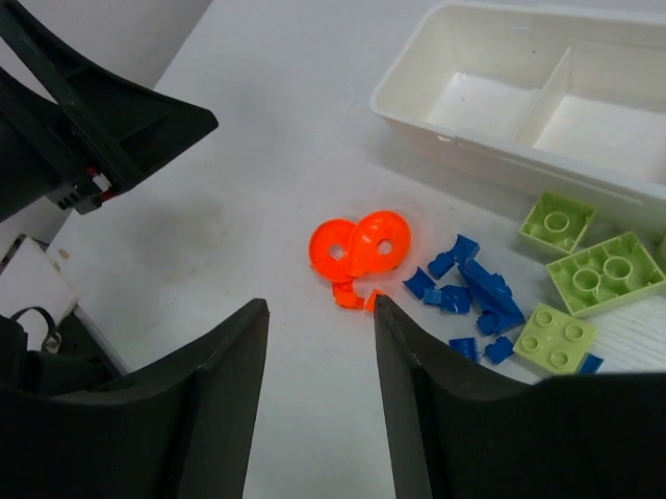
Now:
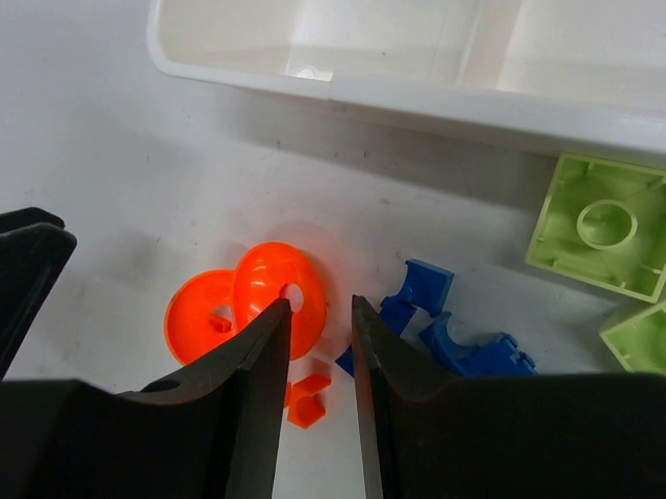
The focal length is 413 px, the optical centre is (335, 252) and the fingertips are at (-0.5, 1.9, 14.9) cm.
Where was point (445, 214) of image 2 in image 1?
[482, 218]
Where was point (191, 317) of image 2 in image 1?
[323, 243]
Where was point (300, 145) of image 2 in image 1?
[410, 173]
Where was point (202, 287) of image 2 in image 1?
[334, 227]
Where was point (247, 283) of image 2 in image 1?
[364, 231]
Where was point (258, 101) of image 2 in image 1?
[392, 147]
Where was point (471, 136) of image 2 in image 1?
[505, 182]
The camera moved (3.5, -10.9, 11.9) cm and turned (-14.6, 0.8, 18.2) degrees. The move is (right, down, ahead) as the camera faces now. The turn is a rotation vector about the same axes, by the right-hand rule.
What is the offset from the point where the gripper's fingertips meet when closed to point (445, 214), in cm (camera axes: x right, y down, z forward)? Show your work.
Same point in image 1: (482, 218)
Lens distortion: small
Corrected for the turn = (482, 218) rotated by (14.6, -0.8, -18.2) degrees = (449, 62)
Shift in y = 62 − 214 = -152 px
Pixels from centre = 62 − 252 = -190 px
Depth = (focal length × move down − pixels from centre × move ahead) / shift = (413 × (-10.9) − (-190) × 11.9) / (-152) = (-4501.7 − (-2261)) / (-152) = -2240.7 / (-152) = 14.7 cm
Right of the camera = (x − centre x) × depth / focal length = (445 − 335) × 14.7 / 413 = 3.9 cm
Down from the camera = (y − centre y) × depth / focal length = (214 − 252) × 14.7 / 413 = -1.4 cm
Offset = (right, down, depth) − fingertips = (3.9, -1.4, 14.7) − (-0.5, 1.9, 14.9) = (4.4, -3.3, -0.2) cm
If I closed now, would that point be between the fingertips? no
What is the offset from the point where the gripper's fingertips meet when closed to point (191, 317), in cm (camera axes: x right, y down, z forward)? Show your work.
Same point in image 1: (323, 243)
Lens distortion: small
Corrected for the turn = (323, 243) rotated by (14.6, -0.8, -18.2) degrees = (297, 142)
Shift in y = 142 − 317 = -175 px
Pixels from centre = 142 − 252 = -110 px
Depth = (focal length × move down − pixels from centre × move ahead) / shift = (413 × (-10.9) − (-110) × 11.9) / (-175) = (-4501.7 − (-1309)) / (-175) = -3192.7 / (-175) = 18.2 cm
Right of the camera = (x − centre x) × depth / focal length = (191 − 335) × 18.2 / 413 = -6.3 cm
Down from the camera = (y − centre y) × depth / focal length = (317 − 252) × 18.2 / 413 = 2.9 cm
Offset = (right, down, depth) − fingertips = (-6.3, 2.9, 18.2) − (-0.5, 1.9, 14.9) = (-5.8, 1.0, 3.3) cm
If I closed now, would that point be between the fingertips? no
